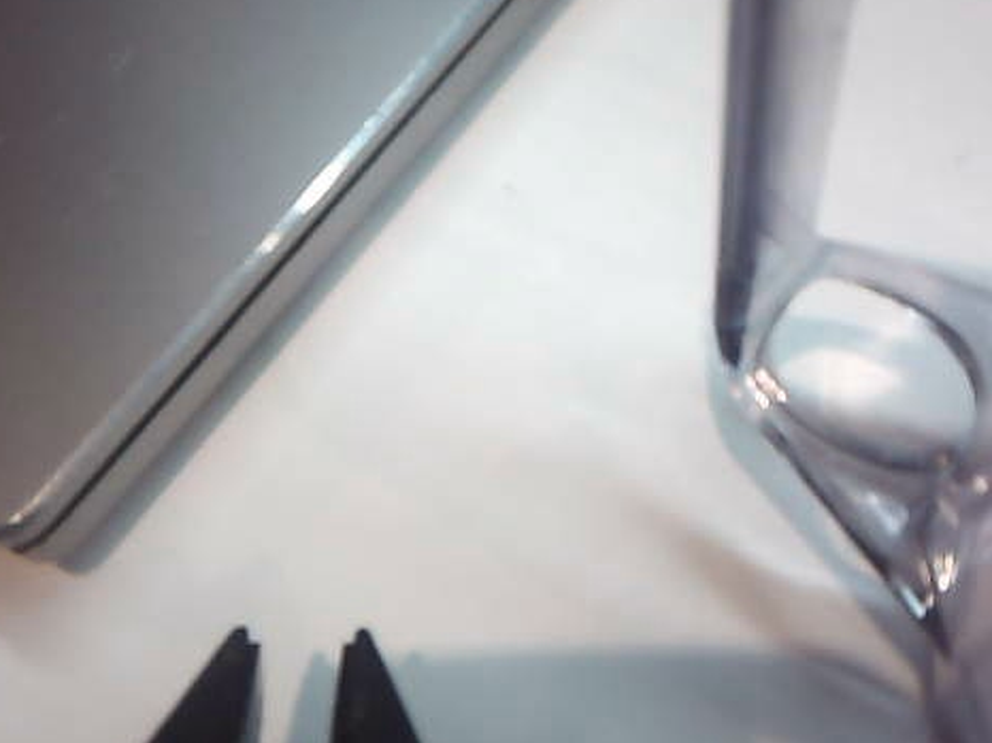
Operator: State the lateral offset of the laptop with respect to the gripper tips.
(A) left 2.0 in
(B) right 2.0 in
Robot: A
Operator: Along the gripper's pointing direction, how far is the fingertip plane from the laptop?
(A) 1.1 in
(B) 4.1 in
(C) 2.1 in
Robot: B
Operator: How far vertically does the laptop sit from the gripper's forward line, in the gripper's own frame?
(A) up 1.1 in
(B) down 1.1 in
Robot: A
